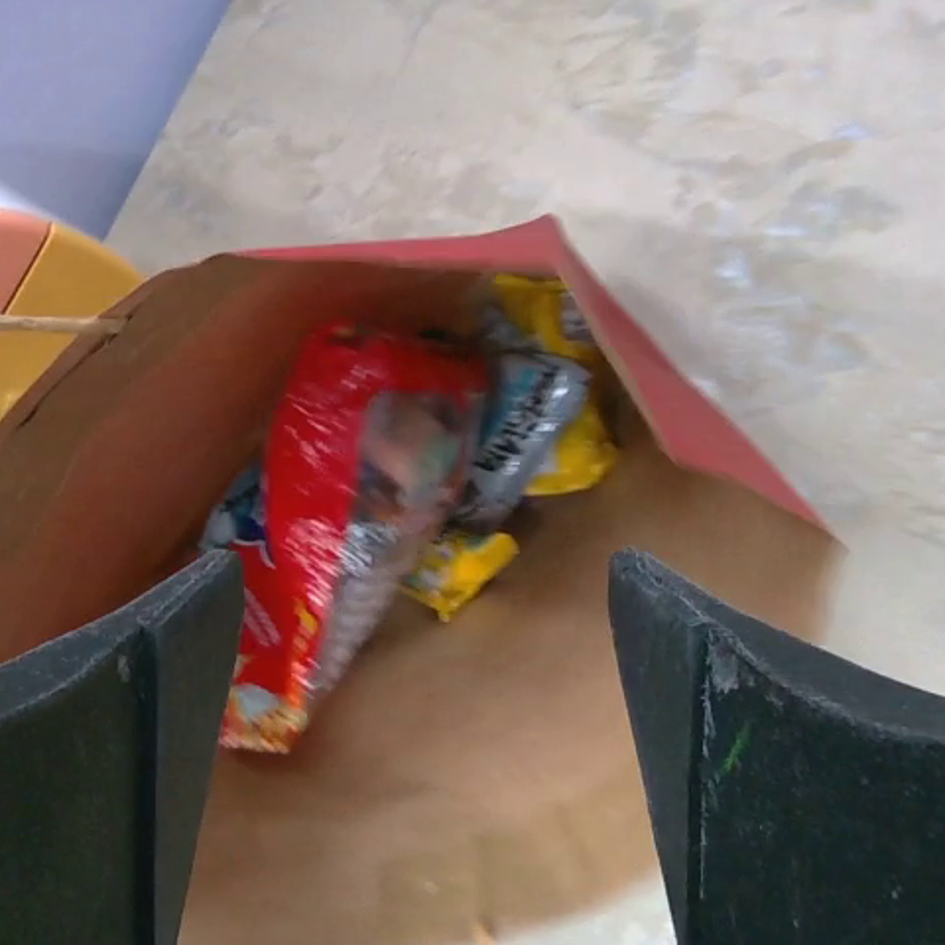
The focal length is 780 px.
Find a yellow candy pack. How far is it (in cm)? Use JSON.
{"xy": [459, 562], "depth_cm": 40.6}
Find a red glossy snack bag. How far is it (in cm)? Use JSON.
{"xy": [335, 428], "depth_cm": 30.7}
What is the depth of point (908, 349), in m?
0.405
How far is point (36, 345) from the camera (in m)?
0.475
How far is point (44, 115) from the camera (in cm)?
64.4
